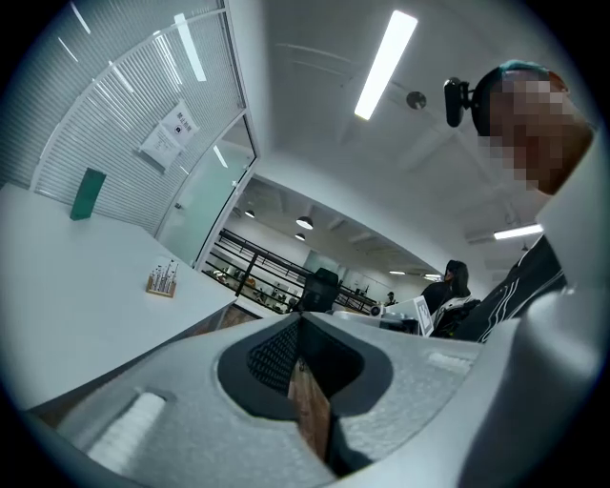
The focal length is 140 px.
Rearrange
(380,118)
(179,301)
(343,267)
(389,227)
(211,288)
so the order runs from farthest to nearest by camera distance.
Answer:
(343,267) → (389,227) → (380,118) → (211,288) → (179,301)

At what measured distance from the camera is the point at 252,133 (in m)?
1.656

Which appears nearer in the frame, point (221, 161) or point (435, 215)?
point (221, 161)

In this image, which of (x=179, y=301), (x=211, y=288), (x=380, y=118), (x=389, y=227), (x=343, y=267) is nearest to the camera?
(x=179, y=301)

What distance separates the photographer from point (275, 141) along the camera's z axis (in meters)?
2.329

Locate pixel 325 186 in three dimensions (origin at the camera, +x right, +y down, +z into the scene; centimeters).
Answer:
(40.8, -98.2, 243.2)

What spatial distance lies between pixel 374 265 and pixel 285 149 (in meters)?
4.497

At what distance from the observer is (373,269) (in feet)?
15.509

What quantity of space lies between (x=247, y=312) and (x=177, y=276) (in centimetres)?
270.2

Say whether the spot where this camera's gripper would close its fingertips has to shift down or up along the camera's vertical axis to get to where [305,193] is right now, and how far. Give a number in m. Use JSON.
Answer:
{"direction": "up", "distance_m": 0.864}

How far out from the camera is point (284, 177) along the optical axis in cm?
235.3

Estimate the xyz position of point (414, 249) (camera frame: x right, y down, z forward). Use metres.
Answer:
(2.265, 0.151, 2.494)

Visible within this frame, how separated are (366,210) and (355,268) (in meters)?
2.753

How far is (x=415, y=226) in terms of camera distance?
255.8 cm

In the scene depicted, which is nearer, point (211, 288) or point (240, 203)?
point (211, 288)

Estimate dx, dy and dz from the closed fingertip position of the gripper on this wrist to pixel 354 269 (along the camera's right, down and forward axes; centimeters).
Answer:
(174.9, 88.2, 458.1)

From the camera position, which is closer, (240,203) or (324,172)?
(324,172)

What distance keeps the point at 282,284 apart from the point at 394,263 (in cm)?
402.5

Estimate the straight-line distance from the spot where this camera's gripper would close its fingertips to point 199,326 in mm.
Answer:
535

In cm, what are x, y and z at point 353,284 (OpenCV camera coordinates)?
(171.7, 144.8, 461.6)

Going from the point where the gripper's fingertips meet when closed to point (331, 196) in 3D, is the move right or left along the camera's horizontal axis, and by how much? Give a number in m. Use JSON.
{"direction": "right", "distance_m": 0.493}

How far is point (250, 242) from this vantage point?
4.771 meters

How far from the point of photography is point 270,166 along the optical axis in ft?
7.699

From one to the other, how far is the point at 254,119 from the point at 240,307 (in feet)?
11.149

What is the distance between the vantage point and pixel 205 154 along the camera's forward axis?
116.5cm

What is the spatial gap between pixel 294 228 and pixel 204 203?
3.274 m

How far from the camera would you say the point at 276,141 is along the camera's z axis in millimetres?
2363
